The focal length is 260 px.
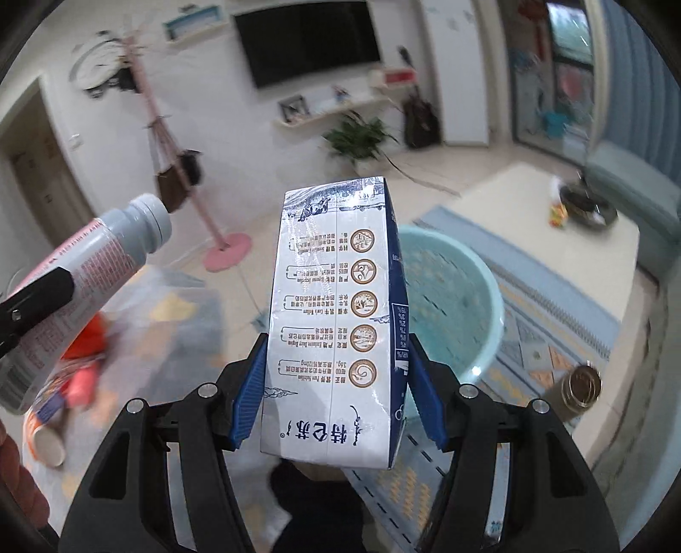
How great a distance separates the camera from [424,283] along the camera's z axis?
1.297ft

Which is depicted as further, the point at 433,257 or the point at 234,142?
the point at 234,142

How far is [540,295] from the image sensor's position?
492 mm

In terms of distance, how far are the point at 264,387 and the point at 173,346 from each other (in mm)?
170

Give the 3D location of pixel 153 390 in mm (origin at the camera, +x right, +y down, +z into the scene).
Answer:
(-161, 97, 167)

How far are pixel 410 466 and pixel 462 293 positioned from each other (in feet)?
0.979

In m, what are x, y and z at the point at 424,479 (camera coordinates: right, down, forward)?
(0.138, 0.331, 0.318)

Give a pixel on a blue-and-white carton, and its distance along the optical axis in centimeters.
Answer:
[336,323], 9.0 centimeters

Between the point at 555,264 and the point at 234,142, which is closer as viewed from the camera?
the point at 555,264

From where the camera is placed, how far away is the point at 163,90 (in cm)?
103.4

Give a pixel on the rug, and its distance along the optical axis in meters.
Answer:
(553, 298), 0.474 meters

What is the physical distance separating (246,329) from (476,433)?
4.009 feet

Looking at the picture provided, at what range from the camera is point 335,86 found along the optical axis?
1.623 meters

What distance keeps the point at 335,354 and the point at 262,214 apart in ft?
6.514

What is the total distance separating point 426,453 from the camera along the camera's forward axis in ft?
1.151

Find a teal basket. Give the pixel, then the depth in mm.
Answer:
[460, 306], 339 mm

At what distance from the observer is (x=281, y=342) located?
0.303 feet

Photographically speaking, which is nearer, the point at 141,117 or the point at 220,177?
the point at 141,117

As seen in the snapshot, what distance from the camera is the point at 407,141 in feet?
7.143

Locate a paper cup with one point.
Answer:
[45,438]

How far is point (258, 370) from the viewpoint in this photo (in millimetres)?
86
